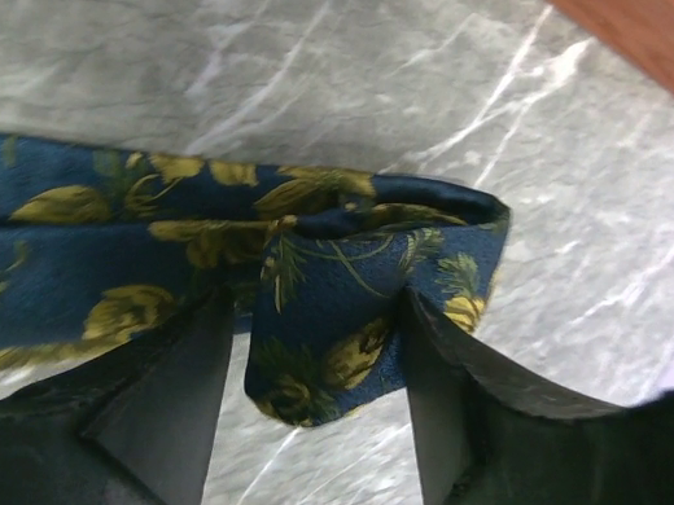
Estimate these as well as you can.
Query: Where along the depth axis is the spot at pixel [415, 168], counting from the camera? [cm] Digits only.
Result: 18
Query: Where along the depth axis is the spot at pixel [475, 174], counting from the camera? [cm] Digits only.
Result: 20
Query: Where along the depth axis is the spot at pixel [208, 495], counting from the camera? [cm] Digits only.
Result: 20
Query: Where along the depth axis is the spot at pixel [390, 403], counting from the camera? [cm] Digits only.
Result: 24
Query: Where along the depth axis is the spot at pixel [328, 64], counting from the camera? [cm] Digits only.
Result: 14
